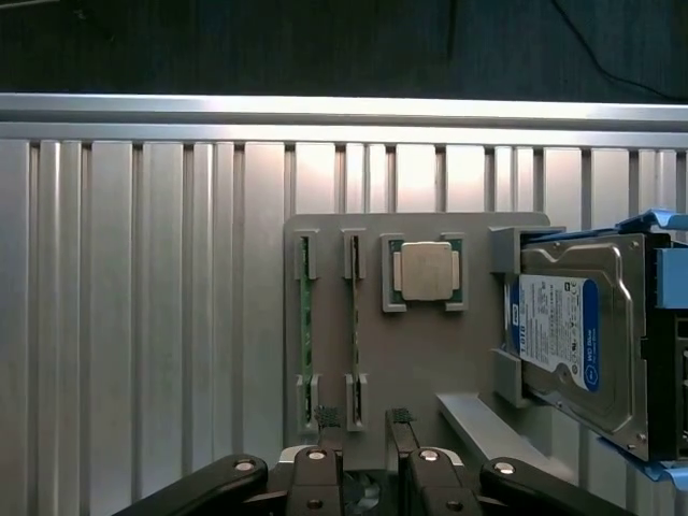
Query: Hey, which is nearer the camera, the hard drive or the square silver processor located at column 428, row 276?
Result: the hard drive
